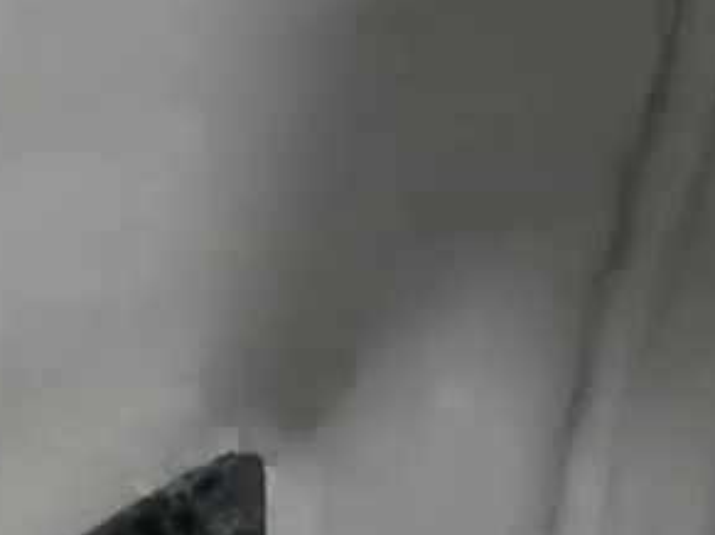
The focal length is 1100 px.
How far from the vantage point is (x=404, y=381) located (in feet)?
0.463

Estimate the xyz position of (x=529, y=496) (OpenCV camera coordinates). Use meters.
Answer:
(0.023, 0.030, 0.146)

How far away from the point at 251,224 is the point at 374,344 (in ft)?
0.072

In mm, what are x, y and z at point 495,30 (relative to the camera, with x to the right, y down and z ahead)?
(15, -26, 125)

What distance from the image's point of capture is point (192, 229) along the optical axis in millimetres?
134

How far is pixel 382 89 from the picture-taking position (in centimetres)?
12.8

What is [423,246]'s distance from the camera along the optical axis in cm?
13.4

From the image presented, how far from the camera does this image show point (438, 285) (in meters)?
0.136

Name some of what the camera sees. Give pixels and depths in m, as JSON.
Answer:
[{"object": "olive shirt", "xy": [20, 111], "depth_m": 0.129}]

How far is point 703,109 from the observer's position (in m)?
0.132

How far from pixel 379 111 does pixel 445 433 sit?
43 mm

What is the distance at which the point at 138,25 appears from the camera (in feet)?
0.412

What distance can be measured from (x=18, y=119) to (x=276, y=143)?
0.030 meters

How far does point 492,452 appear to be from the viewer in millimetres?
144

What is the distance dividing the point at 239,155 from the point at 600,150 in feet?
0.138
